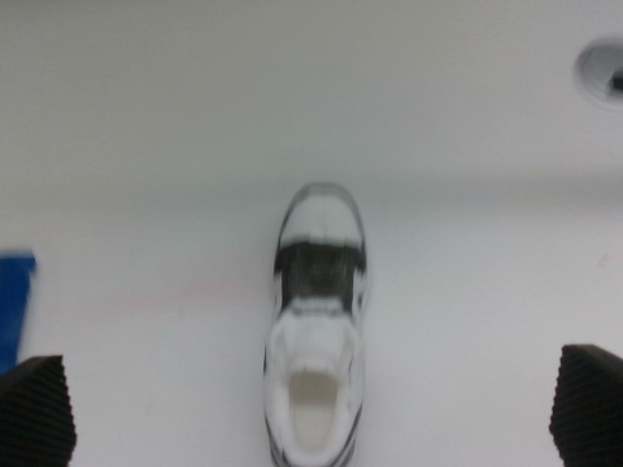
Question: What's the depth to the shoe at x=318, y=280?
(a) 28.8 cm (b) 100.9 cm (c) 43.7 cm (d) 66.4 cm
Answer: a

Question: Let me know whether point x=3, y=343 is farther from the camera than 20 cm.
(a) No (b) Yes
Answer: b

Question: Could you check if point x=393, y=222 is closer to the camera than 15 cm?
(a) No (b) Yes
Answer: a

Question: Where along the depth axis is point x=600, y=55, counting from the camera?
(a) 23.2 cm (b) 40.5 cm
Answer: b

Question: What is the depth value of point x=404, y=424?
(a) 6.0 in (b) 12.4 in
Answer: b

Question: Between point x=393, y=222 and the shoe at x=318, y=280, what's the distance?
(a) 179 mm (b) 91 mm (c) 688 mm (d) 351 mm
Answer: b

